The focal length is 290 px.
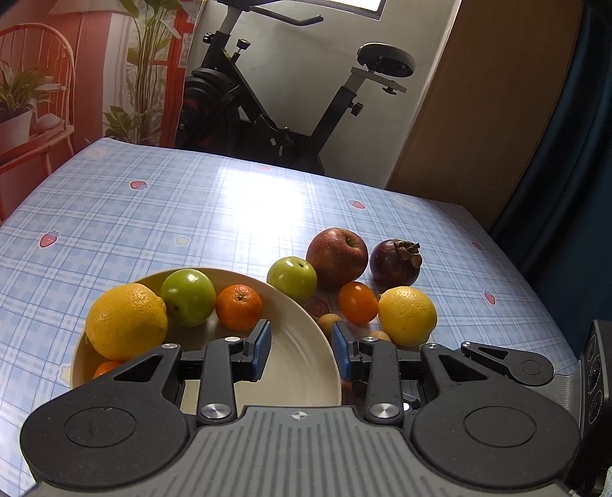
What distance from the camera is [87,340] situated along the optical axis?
0.145 meters

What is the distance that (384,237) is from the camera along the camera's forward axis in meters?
0.391

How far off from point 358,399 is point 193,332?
0.451 feet

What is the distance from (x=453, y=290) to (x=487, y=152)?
41.3 cm

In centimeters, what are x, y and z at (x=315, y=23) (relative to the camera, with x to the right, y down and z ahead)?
(5.5, -104.9, 94.5)

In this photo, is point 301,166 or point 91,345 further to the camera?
point 301,166

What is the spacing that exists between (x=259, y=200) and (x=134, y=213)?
16.5 centimetres

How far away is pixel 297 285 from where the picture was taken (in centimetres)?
23.5

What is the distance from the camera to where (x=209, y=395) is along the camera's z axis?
0.067 m

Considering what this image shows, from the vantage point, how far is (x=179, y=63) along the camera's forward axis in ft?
2.562

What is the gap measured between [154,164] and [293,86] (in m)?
1.038

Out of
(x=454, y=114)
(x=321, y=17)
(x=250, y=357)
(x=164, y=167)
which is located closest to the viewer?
(x=250, y=357)

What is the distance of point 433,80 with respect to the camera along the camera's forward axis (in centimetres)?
49.2

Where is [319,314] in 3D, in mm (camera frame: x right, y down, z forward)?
(15, 49, 260)

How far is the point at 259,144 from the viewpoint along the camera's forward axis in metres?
1.010

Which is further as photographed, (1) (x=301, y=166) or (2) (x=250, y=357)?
(1) (x=301, y=166)

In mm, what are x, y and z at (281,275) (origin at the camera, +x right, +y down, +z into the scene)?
(-18, 12, 236)

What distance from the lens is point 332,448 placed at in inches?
1.92

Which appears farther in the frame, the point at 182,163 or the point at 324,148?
the point at 324,148

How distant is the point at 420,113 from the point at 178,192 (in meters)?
0.534

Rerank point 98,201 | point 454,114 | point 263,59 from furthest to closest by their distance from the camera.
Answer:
point 263,59
point 454,114
point 98,201

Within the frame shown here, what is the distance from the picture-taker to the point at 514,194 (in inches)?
21.36

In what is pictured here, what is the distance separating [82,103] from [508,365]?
1.005m
